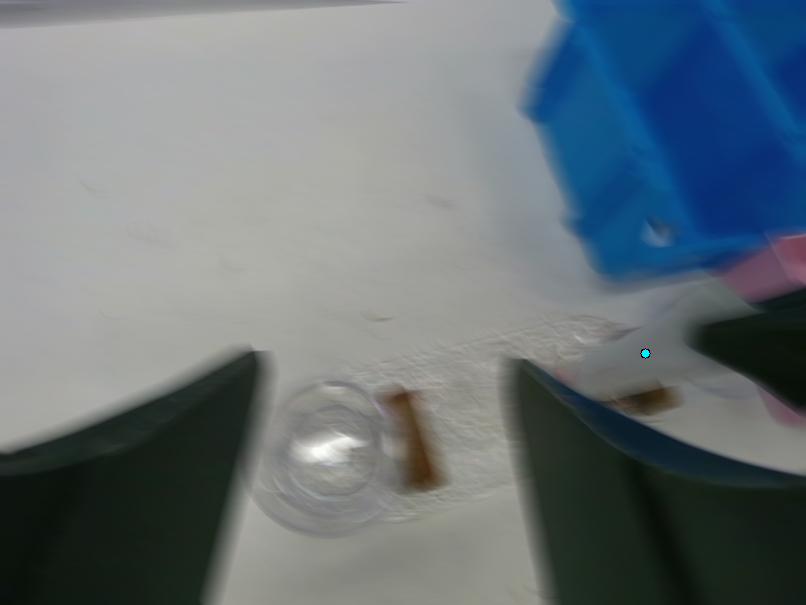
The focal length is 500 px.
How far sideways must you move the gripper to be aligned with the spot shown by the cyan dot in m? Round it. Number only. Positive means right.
0.13
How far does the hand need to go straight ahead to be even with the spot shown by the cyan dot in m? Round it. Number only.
0.06
